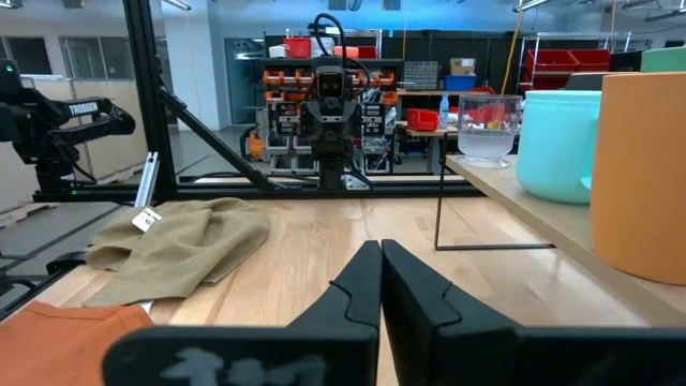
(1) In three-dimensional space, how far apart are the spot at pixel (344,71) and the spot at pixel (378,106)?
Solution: 83mm
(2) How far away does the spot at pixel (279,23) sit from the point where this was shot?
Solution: 5035mm
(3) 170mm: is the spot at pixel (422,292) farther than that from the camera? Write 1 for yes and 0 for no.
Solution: 0
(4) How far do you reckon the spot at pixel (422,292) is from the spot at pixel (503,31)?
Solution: 5422mm
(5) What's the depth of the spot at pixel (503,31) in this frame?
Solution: 4567mm
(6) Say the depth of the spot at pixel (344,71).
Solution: 582mm
